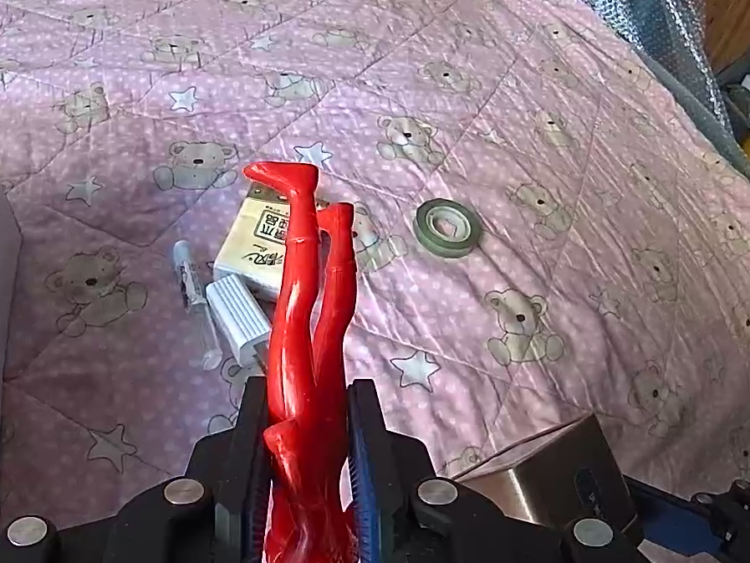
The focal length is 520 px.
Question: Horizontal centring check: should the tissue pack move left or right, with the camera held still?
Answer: right

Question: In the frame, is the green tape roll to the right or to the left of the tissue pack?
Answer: right

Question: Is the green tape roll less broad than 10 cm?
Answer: yes

